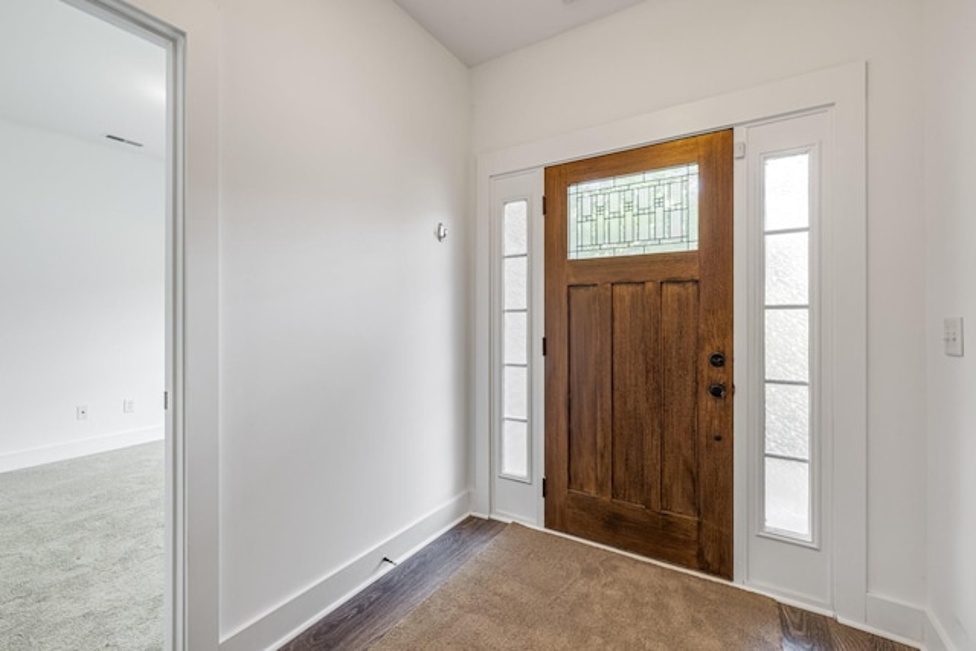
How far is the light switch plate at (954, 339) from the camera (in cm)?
146.2
